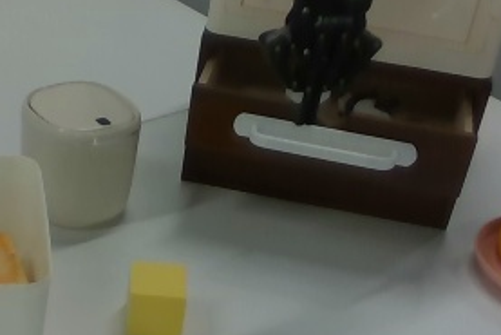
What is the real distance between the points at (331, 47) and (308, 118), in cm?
7.9
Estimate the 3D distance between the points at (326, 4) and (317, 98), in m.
0.11
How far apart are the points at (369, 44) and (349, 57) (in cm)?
2.3
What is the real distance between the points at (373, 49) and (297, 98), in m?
0.09
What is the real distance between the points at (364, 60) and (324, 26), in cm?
6.6
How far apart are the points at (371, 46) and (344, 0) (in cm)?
8.6
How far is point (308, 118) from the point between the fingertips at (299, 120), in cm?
1.1
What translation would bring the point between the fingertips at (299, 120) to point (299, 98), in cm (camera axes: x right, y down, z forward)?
-0.4, -1.9, -2.5
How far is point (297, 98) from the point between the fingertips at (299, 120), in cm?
3.3
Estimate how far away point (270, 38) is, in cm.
104.4
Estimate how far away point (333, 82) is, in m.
1.10
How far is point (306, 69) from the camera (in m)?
1.07
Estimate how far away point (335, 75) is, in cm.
109.5
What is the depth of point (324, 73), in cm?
108.1
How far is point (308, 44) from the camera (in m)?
1.05
